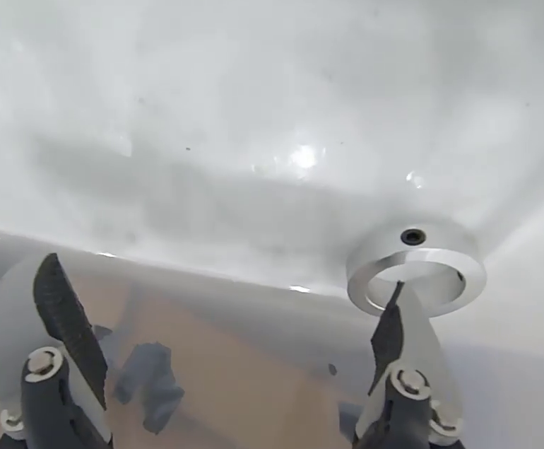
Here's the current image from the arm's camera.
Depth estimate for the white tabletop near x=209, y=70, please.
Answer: 3.8 inches
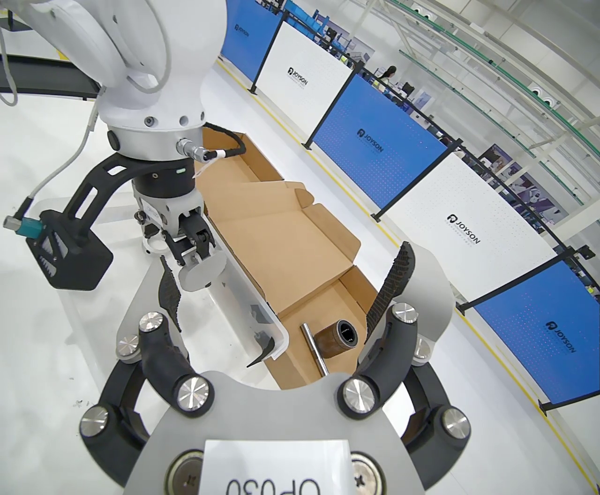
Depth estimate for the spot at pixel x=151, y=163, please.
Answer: 7.0 inches
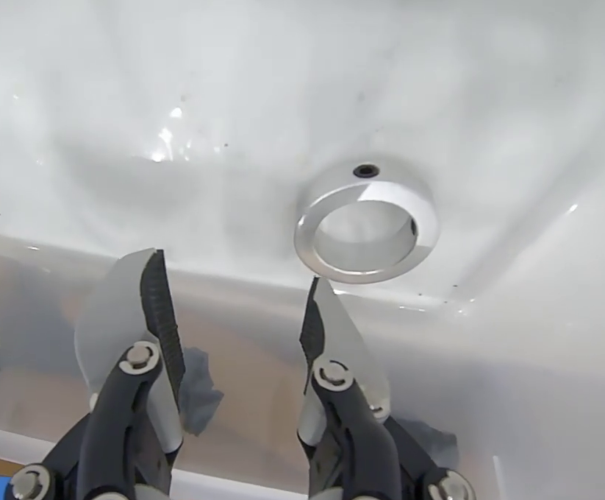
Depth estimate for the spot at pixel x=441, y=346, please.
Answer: 7.4 inches
